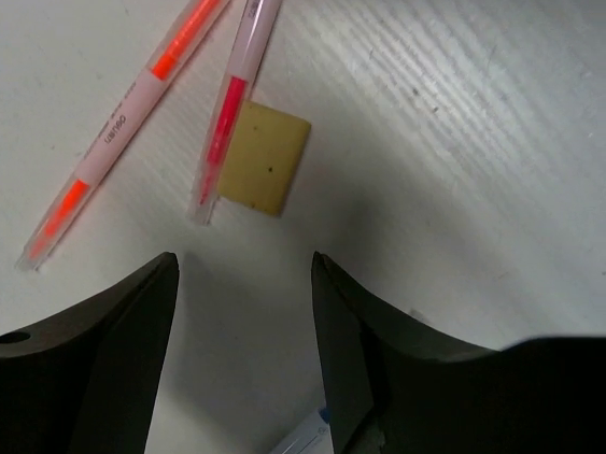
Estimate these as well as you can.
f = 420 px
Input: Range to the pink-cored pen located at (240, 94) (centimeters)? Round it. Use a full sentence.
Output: From the viewpoint of this photo, the pink-cored pen located at (240, 94) is 14 cm away.
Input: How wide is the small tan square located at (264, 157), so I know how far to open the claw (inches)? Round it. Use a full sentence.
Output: The real width of the small tan square located at (264, 157) is roughly 1 in.
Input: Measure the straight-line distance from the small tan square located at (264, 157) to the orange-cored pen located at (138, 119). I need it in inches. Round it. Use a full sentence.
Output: Measured point to point, the small tan square located at (264, 157) and the orange-cored pen located at (138, 119) are 2 in apart.
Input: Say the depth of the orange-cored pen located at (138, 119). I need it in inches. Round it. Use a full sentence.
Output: In camera coordinates, the orange-cored pen located at (138, 119) has a depth of 6 in.
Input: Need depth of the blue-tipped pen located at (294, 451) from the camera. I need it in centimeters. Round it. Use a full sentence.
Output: The distance between the lens and the blue-tipped pen located at (294, 451) is 17 cm.
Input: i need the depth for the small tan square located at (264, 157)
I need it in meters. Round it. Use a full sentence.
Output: Measured from the camera, the small tan square located at (264, 157) is 0.13 m away.
